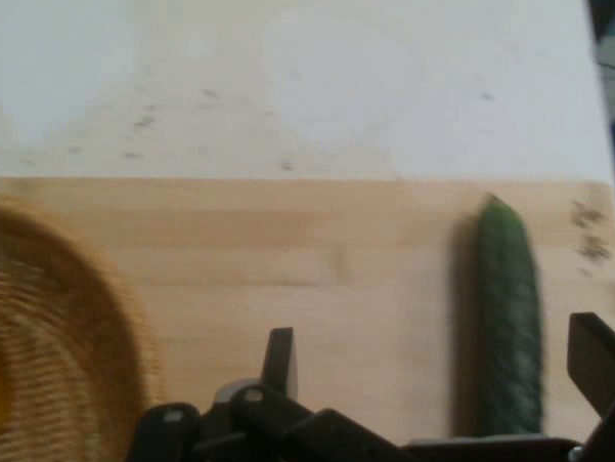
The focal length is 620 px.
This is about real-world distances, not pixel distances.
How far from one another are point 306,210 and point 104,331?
0.481ft

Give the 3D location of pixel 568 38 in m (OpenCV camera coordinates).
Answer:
(0.198, -0.146, 0.473)

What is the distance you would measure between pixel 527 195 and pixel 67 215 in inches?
11.65

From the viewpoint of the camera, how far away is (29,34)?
1.446ft

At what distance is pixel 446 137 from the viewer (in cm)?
43.3

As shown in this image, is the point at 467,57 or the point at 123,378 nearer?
the point at 123,378

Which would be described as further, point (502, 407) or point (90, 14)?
point (90, 14)

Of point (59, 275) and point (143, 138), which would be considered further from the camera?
point (143, 138)

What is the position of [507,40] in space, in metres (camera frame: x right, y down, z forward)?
(0.150, -0.143, 0.468)

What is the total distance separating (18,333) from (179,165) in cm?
14.3

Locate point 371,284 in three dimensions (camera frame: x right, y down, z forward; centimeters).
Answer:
(4.0, 3.3, 38.2)

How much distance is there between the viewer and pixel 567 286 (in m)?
0.387

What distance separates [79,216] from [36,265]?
71 millimetres

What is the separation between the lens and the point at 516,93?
0.451 m

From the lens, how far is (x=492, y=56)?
1.514ft

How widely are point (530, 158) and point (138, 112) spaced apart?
27.1cm

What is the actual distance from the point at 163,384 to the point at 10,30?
0.303 metres

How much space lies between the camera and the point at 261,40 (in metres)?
0.453

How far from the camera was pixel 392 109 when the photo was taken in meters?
0.439

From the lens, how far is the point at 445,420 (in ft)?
1.162

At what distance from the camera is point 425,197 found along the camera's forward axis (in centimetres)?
40.8
